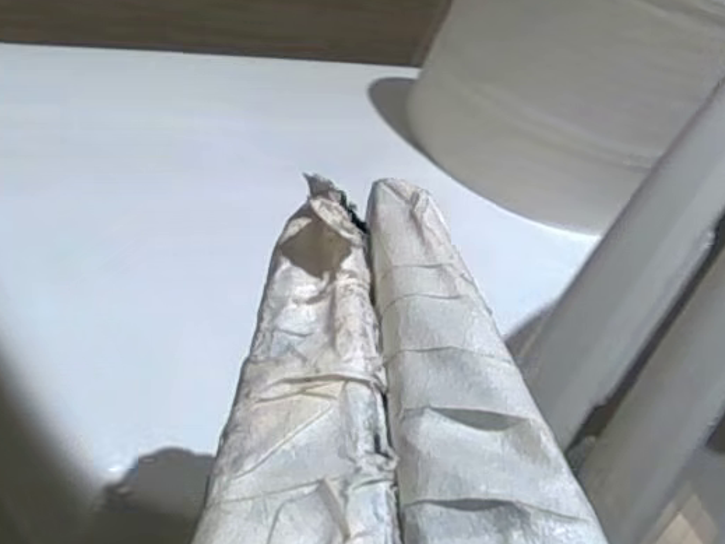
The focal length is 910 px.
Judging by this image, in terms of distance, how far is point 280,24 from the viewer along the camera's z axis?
44.5 centimetres

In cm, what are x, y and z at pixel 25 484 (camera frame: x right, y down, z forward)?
(-6.1, 3.8, 15.9)

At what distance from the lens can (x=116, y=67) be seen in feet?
0.887

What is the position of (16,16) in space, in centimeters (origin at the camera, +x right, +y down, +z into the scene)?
(-13.9, -10.2, 35.3)

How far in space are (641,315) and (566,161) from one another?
0.525 ft

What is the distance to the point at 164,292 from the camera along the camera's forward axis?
0.611 feet

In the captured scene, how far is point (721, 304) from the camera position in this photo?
146 millimetres

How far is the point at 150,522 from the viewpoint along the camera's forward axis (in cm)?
15.3

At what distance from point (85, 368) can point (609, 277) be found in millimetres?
91

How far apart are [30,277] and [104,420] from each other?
37 millimetres

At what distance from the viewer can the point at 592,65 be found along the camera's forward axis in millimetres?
281

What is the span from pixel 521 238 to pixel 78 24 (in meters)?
0.210

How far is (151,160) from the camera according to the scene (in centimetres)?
23.1

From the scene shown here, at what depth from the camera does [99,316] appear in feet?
0.562

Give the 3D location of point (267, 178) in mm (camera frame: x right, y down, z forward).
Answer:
(-27, -25, 249)

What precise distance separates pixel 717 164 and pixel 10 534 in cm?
13.9

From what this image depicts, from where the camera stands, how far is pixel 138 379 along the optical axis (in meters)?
0.162
